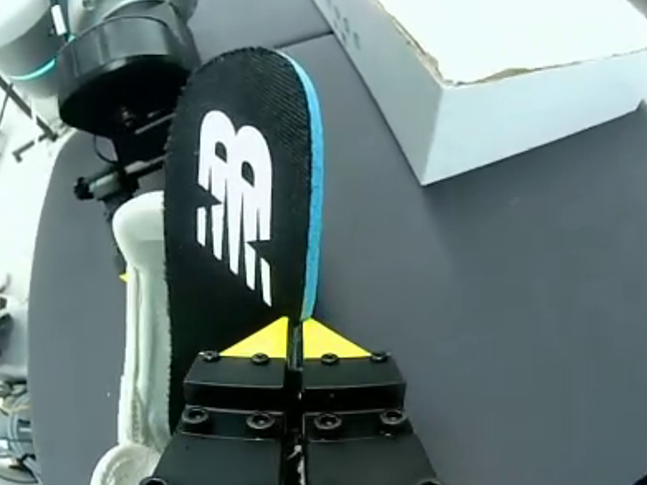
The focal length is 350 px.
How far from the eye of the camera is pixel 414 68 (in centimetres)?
18.6

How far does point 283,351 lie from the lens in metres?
0.095

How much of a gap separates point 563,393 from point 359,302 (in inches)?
6.35

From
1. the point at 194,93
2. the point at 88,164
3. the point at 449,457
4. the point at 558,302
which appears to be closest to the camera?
the point at 194,93

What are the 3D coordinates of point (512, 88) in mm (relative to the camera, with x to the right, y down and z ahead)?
(115, -87, 172)

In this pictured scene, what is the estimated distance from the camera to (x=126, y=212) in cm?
13.2

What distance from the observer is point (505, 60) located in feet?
0.538

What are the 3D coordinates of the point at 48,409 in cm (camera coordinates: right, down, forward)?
(-23.6, 16.1, 21.4)

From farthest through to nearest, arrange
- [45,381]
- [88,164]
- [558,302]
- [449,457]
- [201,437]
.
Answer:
[88,164] > [45,381] > [558,302] > [449,457] > [201,437]

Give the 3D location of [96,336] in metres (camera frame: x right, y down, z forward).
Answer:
(-0.182, 0.084, 0.237)

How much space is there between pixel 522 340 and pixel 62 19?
0.404 metres

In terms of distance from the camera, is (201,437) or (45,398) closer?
(201,437)

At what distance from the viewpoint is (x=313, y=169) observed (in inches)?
4.10

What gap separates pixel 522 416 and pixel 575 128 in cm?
23.8

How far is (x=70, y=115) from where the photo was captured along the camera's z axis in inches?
4.90

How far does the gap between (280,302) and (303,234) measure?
2.4cm

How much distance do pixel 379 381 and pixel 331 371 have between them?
0.041 ft

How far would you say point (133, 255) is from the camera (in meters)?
0.144

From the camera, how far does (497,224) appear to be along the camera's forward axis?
0.764ft

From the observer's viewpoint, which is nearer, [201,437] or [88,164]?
[201,437]

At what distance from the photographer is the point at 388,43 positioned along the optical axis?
8.20 inches

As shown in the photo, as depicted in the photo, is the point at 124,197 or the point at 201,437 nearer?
the point at 201,437

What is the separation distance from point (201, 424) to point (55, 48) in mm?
318
